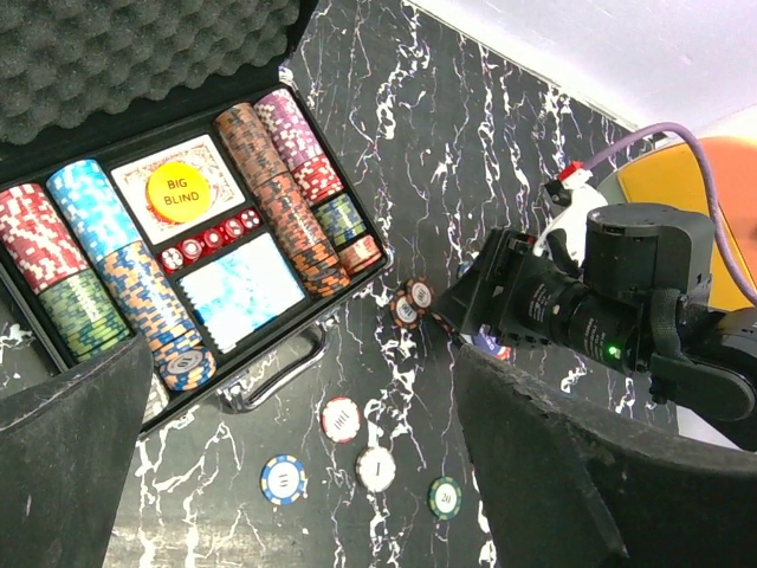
The estimated width of the yellow BIG BLIND button at x=178, y=189 is five centimetres.
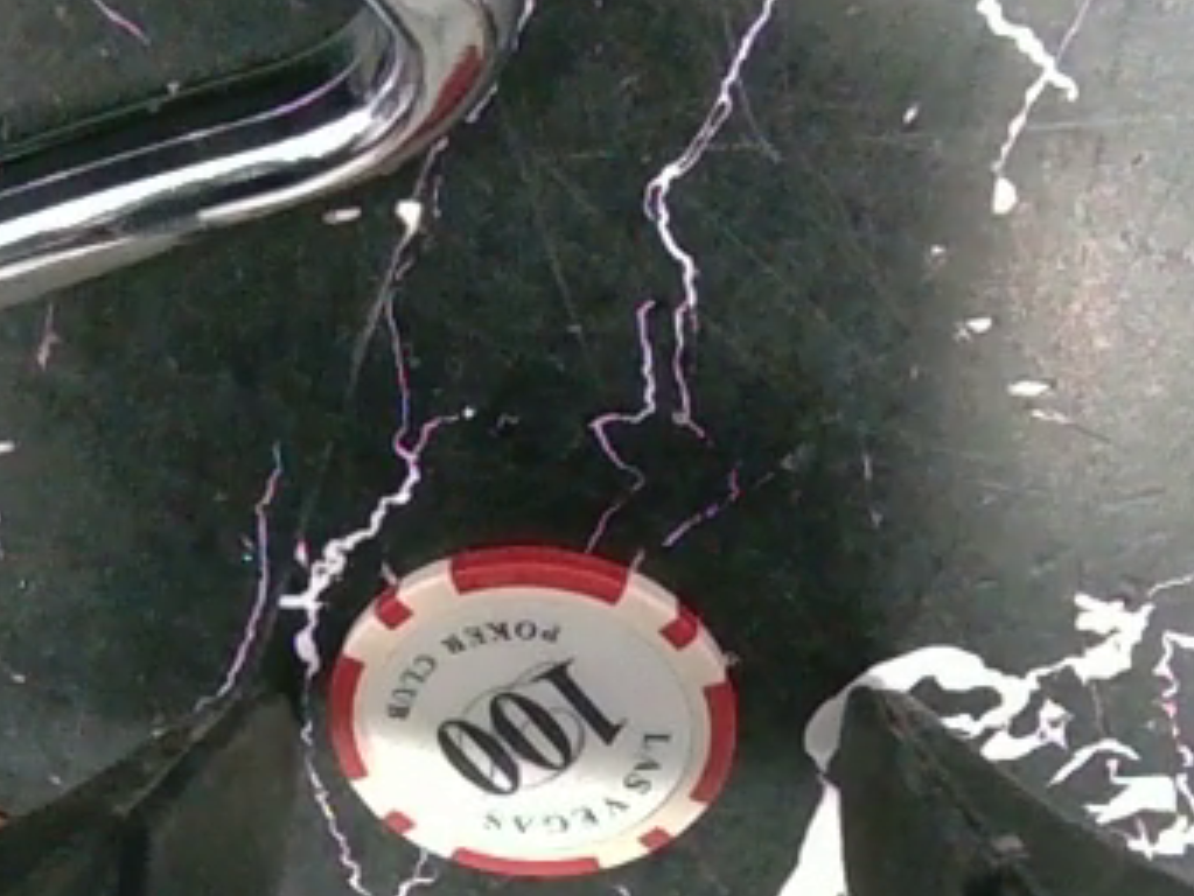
The estimated width of the red-and-white chip at x=526, y=698 is four centimetres.
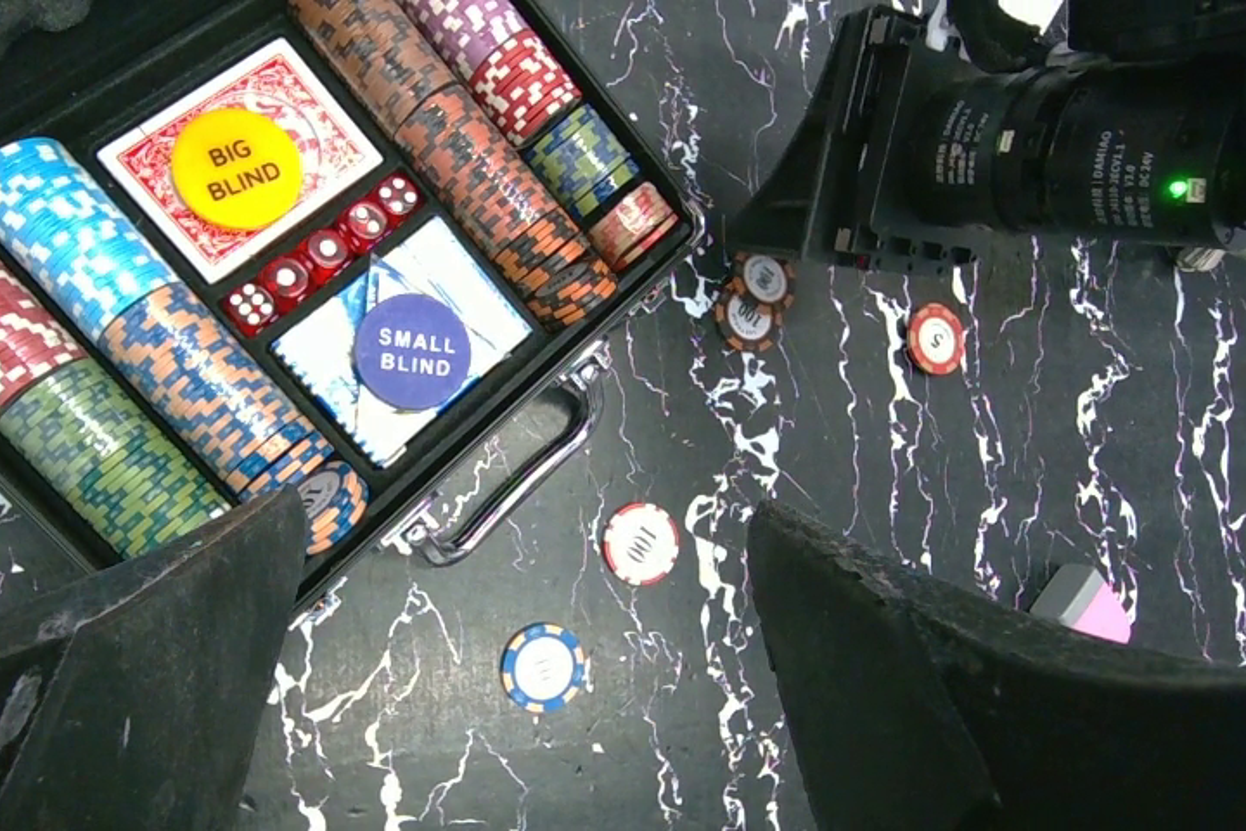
The estimated width of the blue round button at x=409, y=355 is five centimetres.
